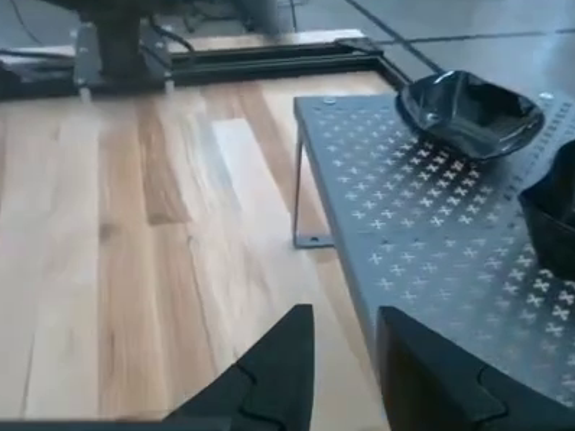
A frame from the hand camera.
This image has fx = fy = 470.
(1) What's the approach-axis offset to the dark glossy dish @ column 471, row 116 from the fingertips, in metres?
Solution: Approximately 0.210 metres.
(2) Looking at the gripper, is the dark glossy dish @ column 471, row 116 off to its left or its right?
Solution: Right.
